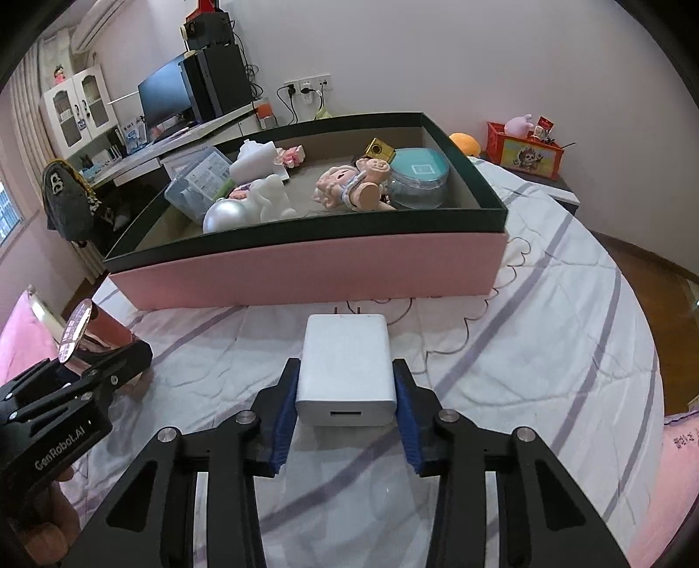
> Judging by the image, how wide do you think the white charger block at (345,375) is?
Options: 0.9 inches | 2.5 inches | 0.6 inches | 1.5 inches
1.5 inches
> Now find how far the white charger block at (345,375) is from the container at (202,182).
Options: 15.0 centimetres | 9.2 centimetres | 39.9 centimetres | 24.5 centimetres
24.5 centimetres
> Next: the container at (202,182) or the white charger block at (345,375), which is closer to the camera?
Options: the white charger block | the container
the white charger block
